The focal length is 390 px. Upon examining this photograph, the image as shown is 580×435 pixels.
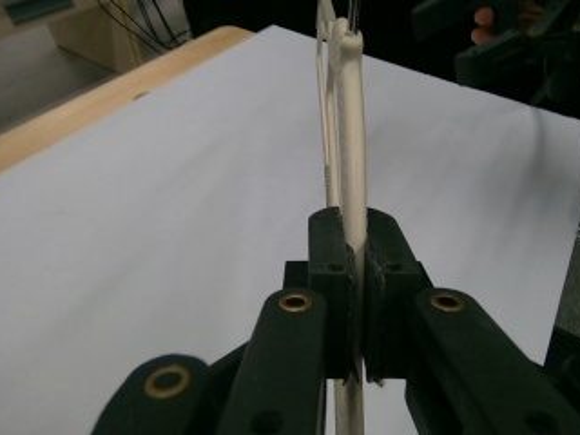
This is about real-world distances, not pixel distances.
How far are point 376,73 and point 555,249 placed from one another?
32.7 centimetres

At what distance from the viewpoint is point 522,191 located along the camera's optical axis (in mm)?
384

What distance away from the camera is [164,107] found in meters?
0.479

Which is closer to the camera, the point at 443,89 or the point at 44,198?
the point at 44,198

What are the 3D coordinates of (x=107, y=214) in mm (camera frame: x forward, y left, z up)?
(363, 165, 2)

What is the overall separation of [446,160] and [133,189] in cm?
32.3

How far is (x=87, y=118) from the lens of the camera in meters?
0.498

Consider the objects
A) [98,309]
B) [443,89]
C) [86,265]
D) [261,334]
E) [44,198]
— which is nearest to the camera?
[261,334]

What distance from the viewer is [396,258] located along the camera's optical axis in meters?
0.081

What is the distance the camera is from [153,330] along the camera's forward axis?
0.288m

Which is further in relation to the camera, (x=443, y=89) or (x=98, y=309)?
(x=443, y=89)

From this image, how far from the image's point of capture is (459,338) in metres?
0.061

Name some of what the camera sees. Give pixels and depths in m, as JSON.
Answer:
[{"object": "cream bar", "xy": [352, 136], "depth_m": 0.087}]

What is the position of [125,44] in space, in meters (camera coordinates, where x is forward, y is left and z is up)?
(1.603, 0.657, 0.696)

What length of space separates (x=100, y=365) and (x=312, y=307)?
0.837 feet

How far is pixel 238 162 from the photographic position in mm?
414

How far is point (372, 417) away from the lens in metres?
0.246

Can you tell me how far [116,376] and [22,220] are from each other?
18.6cm
